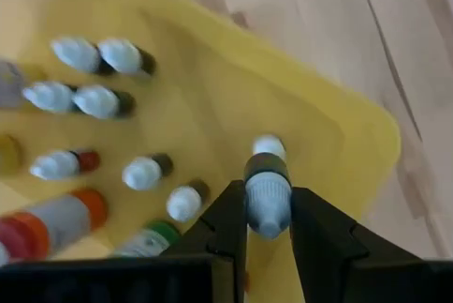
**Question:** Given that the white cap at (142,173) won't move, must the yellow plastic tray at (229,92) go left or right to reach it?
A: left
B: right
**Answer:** A

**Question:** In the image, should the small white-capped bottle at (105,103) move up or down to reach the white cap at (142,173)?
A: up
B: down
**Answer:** B

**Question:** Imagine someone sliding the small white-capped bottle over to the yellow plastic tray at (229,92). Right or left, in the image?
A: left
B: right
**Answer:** B

